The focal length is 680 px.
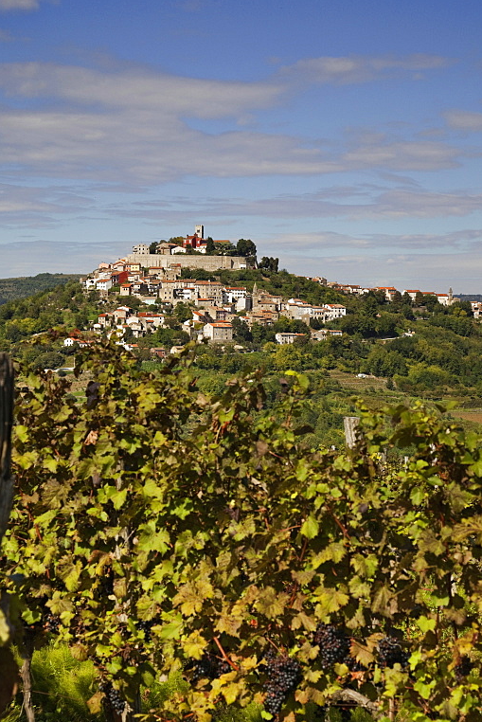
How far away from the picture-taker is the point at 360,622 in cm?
363

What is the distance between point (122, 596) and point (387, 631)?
1602 millimetres

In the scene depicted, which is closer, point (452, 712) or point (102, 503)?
point (452, 712)

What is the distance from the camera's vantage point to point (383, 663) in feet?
12.2

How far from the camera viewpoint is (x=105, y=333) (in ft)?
16.3

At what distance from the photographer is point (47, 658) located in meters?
6.15

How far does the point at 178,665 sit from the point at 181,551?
64 cm

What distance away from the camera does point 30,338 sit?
190 inches

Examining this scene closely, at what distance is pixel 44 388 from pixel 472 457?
3014 millimetres

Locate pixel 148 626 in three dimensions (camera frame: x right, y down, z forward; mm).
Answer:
(-590, 1682, 4351)

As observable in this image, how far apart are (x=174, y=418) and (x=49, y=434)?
0.96 metres

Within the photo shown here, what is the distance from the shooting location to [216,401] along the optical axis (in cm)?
415

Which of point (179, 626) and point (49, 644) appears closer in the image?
point (179, 626)

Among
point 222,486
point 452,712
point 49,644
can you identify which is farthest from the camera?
point 49,644

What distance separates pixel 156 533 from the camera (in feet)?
13.2

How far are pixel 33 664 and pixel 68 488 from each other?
2.61 metres

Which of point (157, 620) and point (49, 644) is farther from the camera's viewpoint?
point (49, 644)

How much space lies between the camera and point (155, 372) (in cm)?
481

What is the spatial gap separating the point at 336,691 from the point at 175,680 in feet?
7.68

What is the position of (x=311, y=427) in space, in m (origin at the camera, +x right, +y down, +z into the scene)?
(0.40, 0.38, 3.88)

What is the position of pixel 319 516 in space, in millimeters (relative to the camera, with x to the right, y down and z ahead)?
(413, 821, 3623)

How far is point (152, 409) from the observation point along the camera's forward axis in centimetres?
426

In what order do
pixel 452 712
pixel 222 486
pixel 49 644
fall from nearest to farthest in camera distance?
pixel 452 712
pixel 222 486
pixel 49 644
